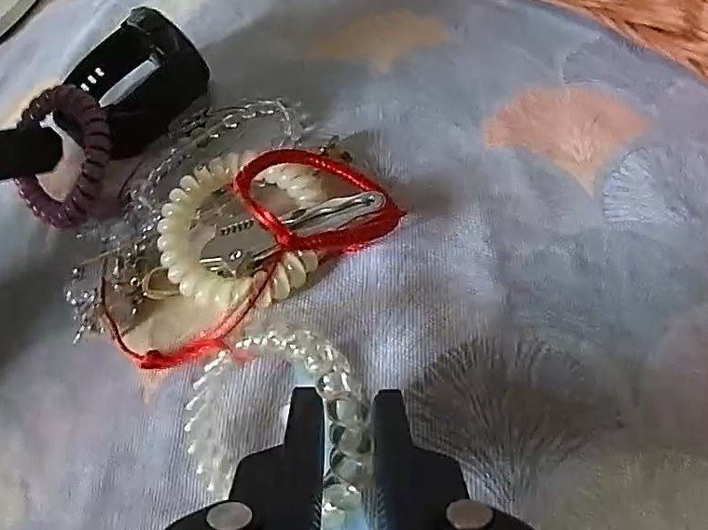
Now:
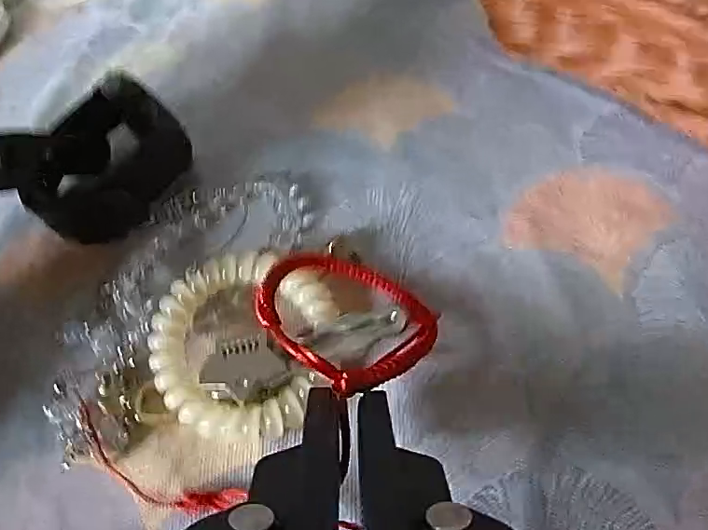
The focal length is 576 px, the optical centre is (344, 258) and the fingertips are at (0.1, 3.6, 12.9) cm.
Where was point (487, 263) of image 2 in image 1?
[466, 161]
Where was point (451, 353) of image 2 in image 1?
[425, 236]
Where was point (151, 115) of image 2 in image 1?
[173, 41]
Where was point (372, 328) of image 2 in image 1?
[354, 208]
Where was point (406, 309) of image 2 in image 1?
[386, 196]
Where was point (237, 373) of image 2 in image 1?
[232, 248]
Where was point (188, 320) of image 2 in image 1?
[194, 208]
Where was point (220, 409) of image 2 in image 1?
[216, 280]
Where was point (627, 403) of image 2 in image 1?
[589, 286]
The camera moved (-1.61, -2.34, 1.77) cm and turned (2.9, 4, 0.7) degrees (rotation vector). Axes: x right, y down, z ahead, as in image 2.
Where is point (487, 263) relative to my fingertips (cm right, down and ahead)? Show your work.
Match in image 1: (466, 161)
Lens distortion: small
With the camera's turn undone = (466, 161) rotated by (-2.9, -4, -0.7) degrees = (423, 191)
Shift in y = 191 - 263 = -72 px
Pixels from centre = 191 - 258 = -67 px
Depth = (focal length · move down - pixels from centre · move ahead) / shift = (576 · (-2.34) - (-67) · 1.77) / (-72) = (-1347.84 - (-118.59)) / (-72) = -1229.25 / (-72) = 17.1 cm
Right of the camera = (x - centre x) · depth / focal length = (487 - 344) · 17.1 / 576 = 4.2 cm
Down from the camera = (y - centre y) · depth / focal length = (263 - 258) · 17.1 / 576 = 0.1 cm
Offset = (right, down, depth) - fingertips = (4.2, 0.1, 17.1) - (0.1, 3.6, 12.9) = (4.1, -3.5, 4.2) cm
If I closed now, would that point be between the fingertips? no
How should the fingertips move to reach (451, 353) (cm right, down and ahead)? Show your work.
Match in image 1: (425, 236)
Lens distortion: small
With the camera's turn undone = (425, 236) rotated by (-2.9, -4, -0.7) degrees = (384, 264)
Shift in y = 264 - 353 = -89 px
Pixels from centre = 264 - 258 = 6 px
Depth = (focal length · move down - pixels from centre · move ahead) / shift = (576 · (-2.34) - 6 · 1.77) / (-89) = (-1347.84 - 10.62) / (-89) = -1358.46 / (-89) = 15.3 cm
Right of the camera = (x - centre x) · depth / focal length = (451 - 344) · 15.3 / 576 = 2.8 cm
Down from the camera = (y - centre y) · depth / focal length = (353 - 258) · 15.3 / 576 = 2.5 cm
Offset = (right, down, depth) - fingertips = (2.8, 2.5, 15.3) - (0.1, 3.6, 12.9) = (2.7, -1.1, 2.4) cm
If I closed now, would that point be between the fingertips? no
